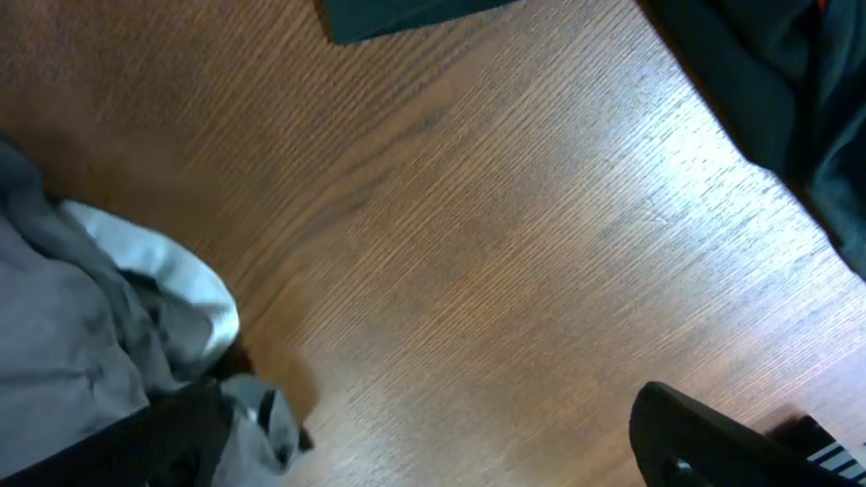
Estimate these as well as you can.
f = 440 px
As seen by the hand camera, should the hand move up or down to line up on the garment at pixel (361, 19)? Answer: up
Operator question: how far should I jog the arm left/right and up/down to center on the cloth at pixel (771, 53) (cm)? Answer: right: 13.4 cm; up: 6.8 cm
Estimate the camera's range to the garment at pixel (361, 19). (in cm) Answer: 17.0 cm
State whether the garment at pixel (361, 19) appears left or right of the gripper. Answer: left
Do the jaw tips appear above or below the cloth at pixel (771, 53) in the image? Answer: below
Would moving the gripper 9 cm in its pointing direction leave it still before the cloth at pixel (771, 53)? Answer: yep
